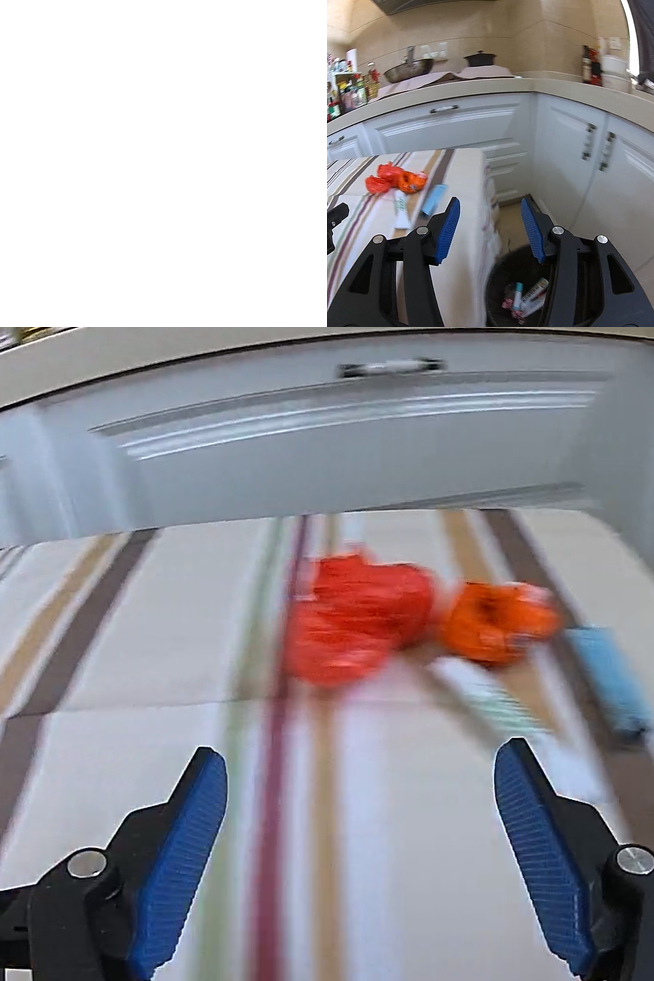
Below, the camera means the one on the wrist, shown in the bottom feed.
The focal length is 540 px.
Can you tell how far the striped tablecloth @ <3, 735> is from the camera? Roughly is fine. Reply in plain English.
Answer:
Seen from the camera, the striped tablecloth @ <3, 735> lies at a depth of 25 cm.
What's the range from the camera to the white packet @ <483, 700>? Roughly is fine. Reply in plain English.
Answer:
From the viewpoint of this photo, the white packet @ <483, 700> is 22 cm away.
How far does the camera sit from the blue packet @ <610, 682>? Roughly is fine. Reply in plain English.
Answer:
By my estimate, the blue packet @ <610, 682> is 22 cm from the camera.
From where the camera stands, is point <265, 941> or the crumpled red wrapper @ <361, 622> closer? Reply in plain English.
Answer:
Between the crumpled red wrapper @ <361, 622> and point <265, 941>, the nearer to the camera turns out to be point <265, 941>.
